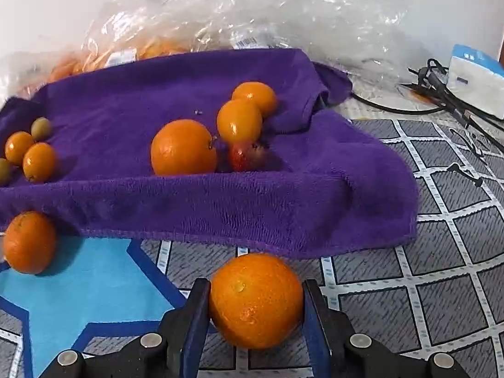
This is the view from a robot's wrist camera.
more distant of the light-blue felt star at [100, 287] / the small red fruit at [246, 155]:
small red fruit
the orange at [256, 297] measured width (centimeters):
4
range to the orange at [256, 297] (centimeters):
10
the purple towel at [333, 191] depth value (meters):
0.13
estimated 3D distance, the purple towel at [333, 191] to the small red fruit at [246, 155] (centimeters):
6
